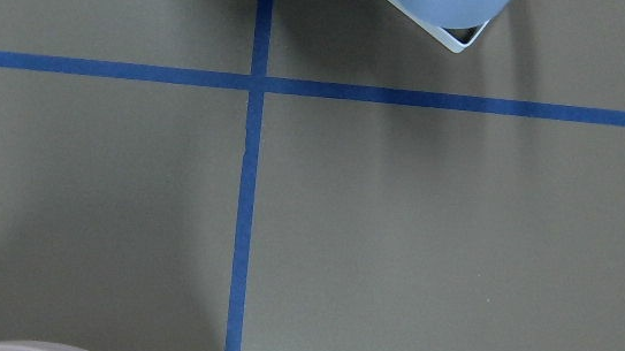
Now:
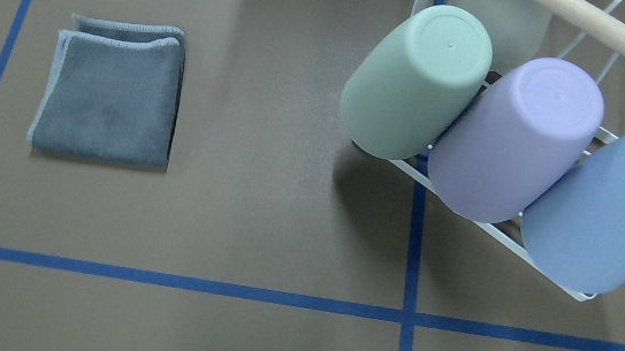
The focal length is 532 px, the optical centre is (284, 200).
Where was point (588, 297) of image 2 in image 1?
[463, 44]
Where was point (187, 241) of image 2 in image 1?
out of view
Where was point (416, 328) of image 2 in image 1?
[266, 95]
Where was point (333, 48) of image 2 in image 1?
out of view
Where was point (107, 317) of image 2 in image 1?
out of view
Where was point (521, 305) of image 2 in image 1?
[389, 61]
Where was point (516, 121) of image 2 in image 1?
out of view
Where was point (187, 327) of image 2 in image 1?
out of view
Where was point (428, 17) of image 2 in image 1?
out of view
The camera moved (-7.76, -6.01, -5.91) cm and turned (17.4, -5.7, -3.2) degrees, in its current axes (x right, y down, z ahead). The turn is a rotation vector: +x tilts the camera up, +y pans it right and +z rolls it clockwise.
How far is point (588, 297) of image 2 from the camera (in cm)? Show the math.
Match in image 1: (463, 44)
Lens distortion: small
With the camera's turn undone = (463, 44) rotated by (-17.4, 5.7, 3.2) degrees = (520, 219)
Disparity in y = 219 - 297 = -78 px
Pixels from centre = 219 - 200 = 19 px
Depth = (focal length × move down - pixels from centre × move ahead) / disparity = (532 × (-6.01) - 19 × (-5.91)) / (-78) = (-3197.32 - (-112.29)) / (-78) = -3085.03 / (-78) = 39.6 cm
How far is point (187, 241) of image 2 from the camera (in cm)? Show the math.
Match in image 1: out of view, so can't triangulate
Depth by eye ≈ 44.3 cm
